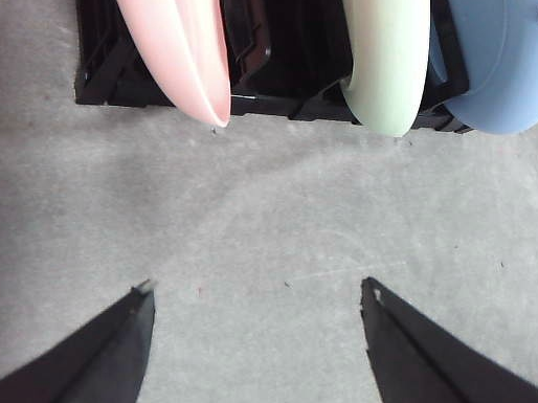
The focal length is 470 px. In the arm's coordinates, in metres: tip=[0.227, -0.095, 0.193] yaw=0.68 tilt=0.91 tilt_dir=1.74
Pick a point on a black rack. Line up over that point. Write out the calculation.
Black rack: at (287, 34)
Going straight down, the gripper lands at: (93, 341)
Error right in the picture: about 0.110 m
Error up in the picture: about 0.228 m
Picture right, in the arm's axes = (cos(yaw), sin(yaw)) = (cos(0.68), sin(0.68)) = (0.778, 0.629)
Picture up, in the arm's axes = (-sin(yaw), cos(yaw)) = (-0.629, 0.778)
Move = error right * picture right + error up * picture up = 0.110 * (0.778, 0.629) + 0.228 * (-0.629, 0.778) = (-0.058, 0.247) m
Target = tip + move = (0.227, -0.095) + (-0.058, 0.247) = (0.169, 0.152) m
Length of the move = sqrt((-0.058)^2 + 0.247^2) = 0.254 m
Lined up already (within 0.02 m)? 0.254 >= 0.02, so no
